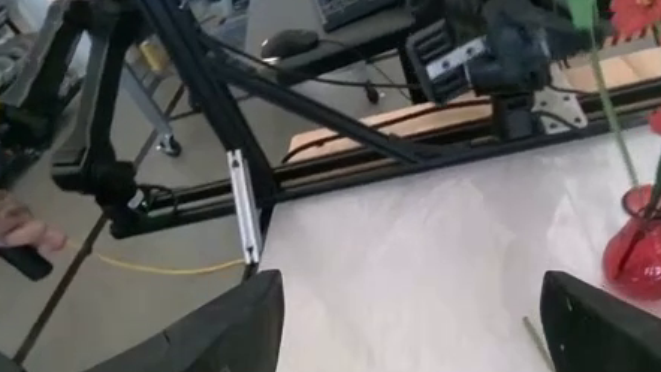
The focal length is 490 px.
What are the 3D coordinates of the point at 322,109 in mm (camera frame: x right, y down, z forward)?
(-9, -97, 628)

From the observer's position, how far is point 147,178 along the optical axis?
2.783 meters

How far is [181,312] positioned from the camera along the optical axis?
1855 mm

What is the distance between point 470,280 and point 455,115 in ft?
0.954

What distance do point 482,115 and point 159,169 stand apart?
2.433 meters

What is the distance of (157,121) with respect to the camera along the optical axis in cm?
275.0

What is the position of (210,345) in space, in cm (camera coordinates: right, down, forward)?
(-1.7, 2.3, 6.9)

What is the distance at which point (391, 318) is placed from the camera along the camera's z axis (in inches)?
19.81

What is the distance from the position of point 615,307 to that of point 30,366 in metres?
2.316

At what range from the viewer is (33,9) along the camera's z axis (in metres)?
3.705

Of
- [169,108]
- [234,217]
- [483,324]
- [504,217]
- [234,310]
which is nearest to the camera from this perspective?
[234,310]

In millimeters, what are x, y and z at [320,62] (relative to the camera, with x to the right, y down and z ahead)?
(-16, -236, 938)

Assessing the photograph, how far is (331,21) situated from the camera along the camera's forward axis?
0.984 meters

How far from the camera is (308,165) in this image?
73.9 centimetres

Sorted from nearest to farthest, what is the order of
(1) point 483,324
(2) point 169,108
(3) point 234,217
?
(1) point 483,324 → (3) point 234,217 → (2) point 169,108

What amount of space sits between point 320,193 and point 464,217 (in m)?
0.221

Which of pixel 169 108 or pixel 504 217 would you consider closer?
pixel 504 217

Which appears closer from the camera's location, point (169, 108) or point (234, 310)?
point (234, 310)

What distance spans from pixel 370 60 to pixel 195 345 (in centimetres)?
93.7

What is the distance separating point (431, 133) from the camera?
687 millimetres

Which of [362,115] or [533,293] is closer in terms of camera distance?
[533,293]

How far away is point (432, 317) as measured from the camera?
485mm

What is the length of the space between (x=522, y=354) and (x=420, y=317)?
10.9 centimetres
